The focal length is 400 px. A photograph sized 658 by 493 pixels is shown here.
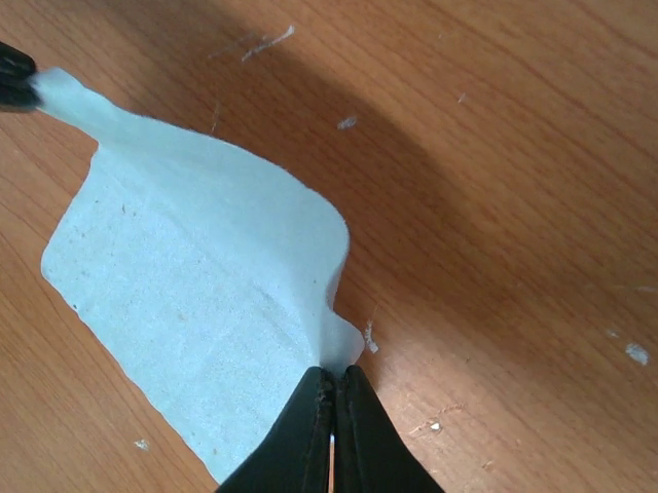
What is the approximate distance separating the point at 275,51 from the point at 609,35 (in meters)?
0.093

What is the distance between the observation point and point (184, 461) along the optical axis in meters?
0.162

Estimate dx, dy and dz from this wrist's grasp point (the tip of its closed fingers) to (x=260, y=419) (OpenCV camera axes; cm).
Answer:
(-2.6, 3.2, 5.2)

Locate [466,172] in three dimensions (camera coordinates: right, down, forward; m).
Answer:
(0.039, -0.021, 0.115)

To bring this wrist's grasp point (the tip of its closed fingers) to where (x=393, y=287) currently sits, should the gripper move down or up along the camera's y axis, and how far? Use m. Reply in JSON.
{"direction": "up", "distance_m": 0.019}

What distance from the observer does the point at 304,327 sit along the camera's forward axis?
0.136 metres

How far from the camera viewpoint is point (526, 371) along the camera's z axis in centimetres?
11.6

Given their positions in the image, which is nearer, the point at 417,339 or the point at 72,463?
the point at 417,339

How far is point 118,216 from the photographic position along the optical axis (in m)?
0.158

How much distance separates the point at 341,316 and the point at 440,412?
0.140 feet

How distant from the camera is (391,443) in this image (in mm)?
59

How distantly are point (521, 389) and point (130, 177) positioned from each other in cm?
15.4

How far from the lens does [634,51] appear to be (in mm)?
99

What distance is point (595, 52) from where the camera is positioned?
0.102 m

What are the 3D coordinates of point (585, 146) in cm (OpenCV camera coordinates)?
(6.8, -2.6, 10.5)

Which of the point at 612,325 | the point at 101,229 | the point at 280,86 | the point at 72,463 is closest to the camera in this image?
the point at 612,325

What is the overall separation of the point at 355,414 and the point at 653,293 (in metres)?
0.090

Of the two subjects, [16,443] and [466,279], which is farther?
[16,443]

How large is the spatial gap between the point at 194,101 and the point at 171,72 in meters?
0.015

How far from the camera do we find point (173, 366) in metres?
0.158

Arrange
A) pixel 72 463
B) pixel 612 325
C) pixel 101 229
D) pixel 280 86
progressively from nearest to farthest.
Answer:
pixel 612 325
pixel 280 86
pixel 101 229
pixel 72 463

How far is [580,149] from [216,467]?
166 mm

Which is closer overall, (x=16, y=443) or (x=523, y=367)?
(x=523, y=367)

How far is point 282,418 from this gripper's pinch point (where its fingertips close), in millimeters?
32

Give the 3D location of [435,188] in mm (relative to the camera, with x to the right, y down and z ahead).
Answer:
(31, -17, 119)

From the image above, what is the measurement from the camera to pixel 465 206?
0.116 m

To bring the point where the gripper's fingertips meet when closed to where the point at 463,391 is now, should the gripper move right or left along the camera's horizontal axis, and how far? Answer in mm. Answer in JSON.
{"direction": "right", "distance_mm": 40}
